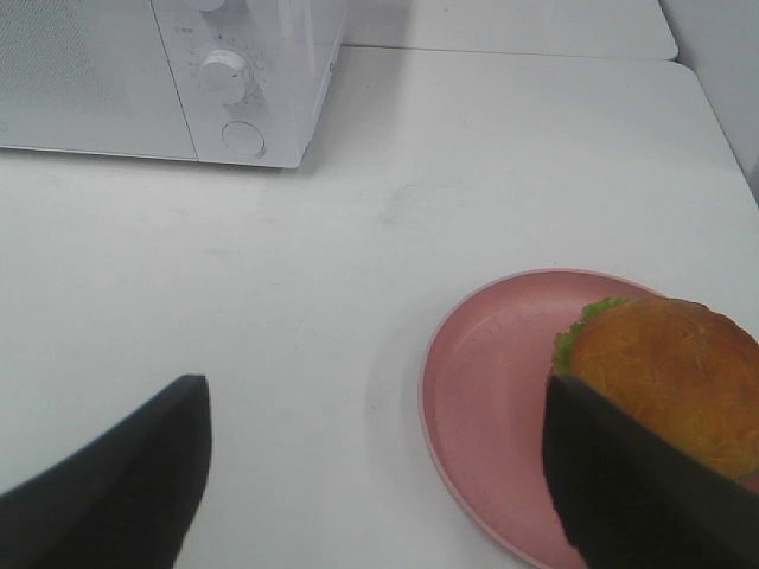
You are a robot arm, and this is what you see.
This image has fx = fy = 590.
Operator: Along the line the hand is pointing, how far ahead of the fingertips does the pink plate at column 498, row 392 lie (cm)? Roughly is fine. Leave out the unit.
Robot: 22
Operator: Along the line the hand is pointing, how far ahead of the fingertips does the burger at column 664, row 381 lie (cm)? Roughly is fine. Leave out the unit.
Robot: 14
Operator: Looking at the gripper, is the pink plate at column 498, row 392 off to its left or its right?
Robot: right
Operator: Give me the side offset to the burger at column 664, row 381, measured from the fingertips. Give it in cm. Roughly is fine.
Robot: 14 right
